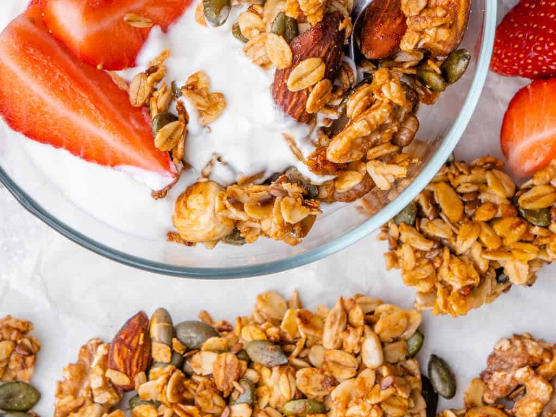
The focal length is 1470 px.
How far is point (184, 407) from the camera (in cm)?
37.5
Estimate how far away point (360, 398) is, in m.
0.370
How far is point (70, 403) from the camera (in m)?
0.379
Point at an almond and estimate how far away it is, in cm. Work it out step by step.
Location: (305, 50)
Opposite edges: (283, 111), (338, 12)
Size in the image = √((338 − 283)² + (111 − 12)²) = 113 px
Real size ≈ 2.4 cm
Depth = focal length × real size ÷ size in the image = 1470 × 2.4 ÷ 113 = 31.2 cm
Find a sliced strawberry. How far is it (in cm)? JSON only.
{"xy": [66, 99], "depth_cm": 33.6}
